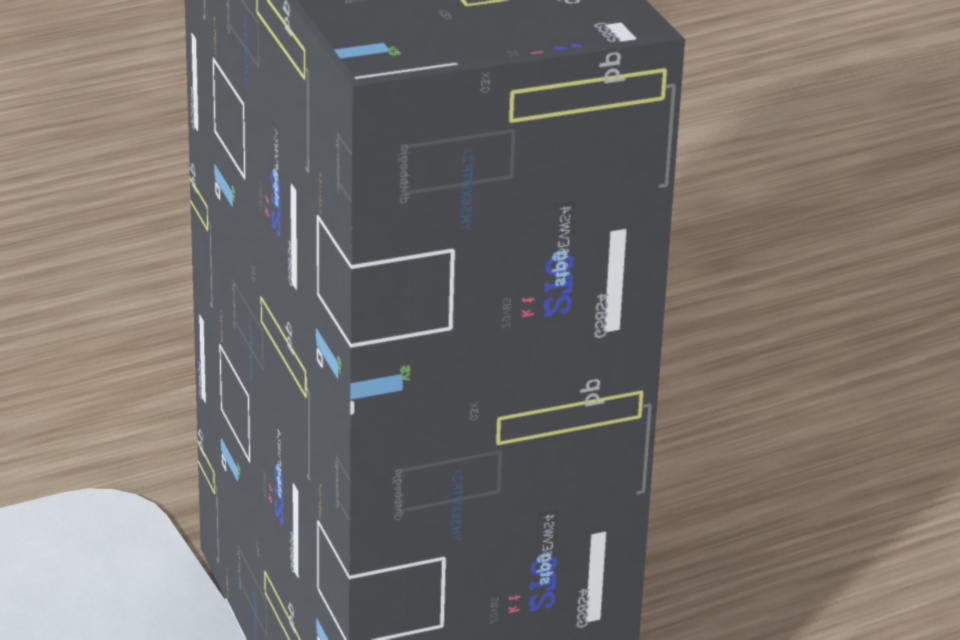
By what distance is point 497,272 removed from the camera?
446 millimetres

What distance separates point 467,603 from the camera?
0.480 m

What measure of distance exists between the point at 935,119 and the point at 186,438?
0.258 meters

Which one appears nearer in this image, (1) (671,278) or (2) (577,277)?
(2) (577,277)

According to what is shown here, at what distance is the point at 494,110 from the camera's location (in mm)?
430

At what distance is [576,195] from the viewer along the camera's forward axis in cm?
44.4

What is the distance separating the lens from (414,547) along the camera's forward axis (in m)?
0.469

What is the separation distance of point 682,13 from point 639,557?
0.359m

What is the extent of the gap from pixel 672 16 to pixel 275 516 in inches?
13.66

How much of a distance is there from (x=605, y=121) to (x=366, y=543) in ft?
0.279

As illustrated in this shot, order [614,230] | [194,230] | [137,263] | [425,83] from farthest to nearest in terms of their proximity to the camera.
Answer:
[137,263], [194,230], [614,230], [425,83]

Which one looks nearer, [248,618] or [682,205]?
[248,618]

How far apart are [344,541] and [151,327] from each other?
0.665ft

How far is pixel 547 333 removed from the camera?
1.497 ft

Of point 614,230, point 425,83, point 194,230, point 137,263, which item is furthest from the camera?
point 137,263

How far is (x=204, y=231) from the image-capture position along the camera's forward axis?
0.527m

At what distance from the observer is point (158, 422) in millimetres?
623

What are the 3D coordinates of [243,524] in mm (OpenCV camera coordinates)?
(-47, 40, 536)

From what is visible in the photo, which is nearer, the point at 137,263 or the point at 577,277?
the point at 577,277

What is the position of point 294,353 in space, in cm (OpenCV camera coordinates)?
(-3.3, 0.6, 47.8)

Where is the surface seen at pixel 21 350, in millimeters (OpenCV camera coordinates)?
(-109, 7, 647)

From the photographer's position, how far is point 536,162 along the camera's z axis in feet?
1.437

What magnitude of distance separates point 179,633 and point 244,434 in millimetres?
55
